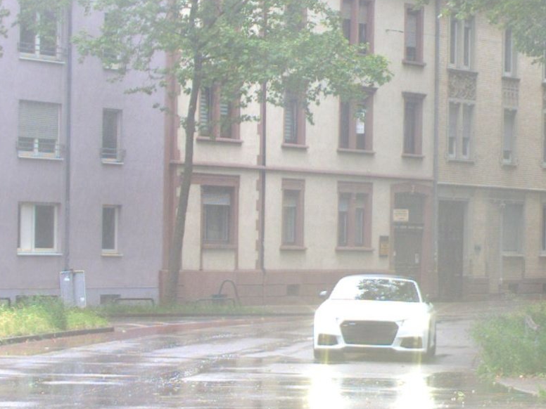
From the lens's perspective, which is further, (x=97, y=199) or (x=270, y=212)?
(x=270, y=212)

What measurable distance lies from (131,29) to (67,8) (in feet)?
30.0

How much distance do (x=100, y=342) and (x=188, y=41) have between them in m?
19.0

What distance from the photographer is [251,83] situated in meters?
63.7

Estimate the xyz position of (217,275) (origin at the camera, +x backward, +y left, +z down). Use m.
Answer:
(-74.16, 1.71, 2.18)

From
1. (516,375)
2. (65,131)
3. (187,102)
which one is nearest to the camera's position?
(516,375)

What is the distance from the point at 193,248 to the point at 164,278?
467cm

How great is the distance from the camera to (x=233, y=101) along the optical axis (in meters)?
68.3

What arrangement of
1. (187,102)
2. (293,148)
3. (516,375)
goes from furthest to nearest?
(293,148), (187,102), (516,375)

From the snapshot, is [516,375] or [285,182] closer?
[516,375]

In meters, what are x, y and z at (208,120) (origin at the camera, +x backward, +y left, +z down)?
(-67.71, 1.81, -2.34)

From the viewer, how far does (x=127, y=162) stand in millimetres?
70729

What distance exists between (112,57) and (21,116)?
4501 millimetres

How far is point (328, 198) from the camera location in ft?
263

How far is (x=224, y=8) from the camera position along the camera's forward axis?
67365 mm

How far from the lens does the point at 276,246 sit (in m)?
77.0

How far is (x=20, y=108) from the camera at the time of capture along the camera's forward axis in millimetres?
66681

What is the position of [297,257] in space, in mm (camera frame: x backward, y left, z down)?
(-78383, -813, 1719)

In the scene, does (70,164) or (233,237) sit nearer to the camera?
(70,164)

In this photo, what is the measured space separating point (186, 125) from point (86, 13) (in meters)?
5.61

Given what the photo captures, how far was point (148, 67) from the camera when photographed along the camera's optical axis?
216 ft

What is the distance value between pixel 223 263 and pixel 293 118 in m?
6.12

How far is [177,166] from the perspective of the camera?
2869 inches
